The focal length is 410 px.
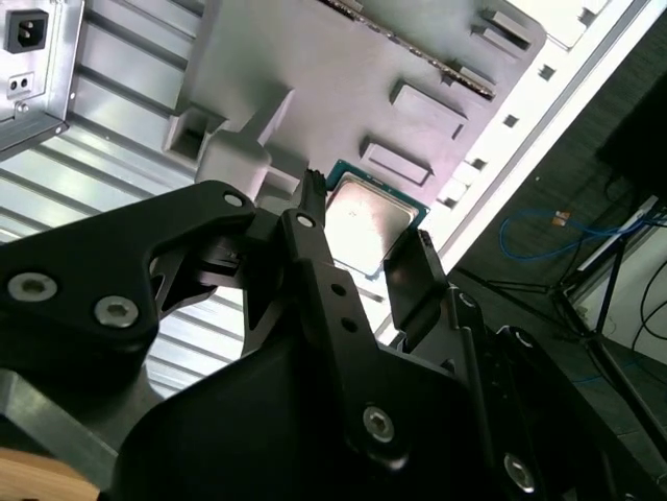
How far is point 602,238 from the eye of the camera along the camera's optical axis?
1.288 m

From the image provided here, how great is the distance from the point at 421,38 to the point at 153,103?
0.207m

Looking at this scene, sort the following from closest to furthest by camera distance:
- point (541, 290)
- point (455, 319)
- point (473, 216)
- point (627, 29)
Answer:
point (455, 319) → point (627, 29) → point (473, 216) → point (541, 290)

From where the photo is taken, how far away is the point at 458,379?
0.291 feet

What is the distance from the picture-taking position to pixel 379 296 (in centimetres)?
41.8

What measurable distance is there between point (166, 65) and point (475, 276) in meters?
1.199

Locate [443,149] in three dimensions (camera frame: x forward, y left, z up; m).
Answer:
(0.323, -0.087, 0.077)

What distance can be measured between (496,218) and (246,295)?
1322mm

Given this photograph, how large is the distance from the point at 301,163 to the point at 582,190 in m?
1.213

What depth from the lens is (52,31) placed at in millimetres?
278

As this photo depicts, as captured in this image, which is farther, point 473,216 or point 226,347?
point 226,347

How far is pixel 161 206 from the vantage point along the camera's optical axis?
0.093 metres

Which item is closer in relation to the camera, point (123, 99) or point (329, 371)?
point (329, 371)

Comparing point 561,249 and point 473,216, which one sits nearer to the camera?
point 473,216

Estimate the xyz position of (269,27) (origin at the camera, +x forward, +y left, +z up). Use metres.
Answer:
(0.283, 0.044, 0.152)

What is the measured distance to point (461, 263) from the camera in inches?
55.32

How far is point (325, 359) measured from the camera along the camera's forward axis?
0.071 metres

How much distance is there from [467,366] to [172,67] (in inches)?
12.10

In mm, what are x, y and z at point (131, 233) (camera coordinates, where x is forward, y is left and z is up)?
(81, 40, 3)

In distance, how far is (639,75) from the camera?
3.503ft

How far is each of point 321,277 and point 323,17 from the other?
9.81 inches

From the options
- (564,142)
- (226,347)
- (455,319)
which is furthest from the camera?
(564,142)

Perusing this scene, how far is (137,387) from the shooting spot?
6.6 centimetres
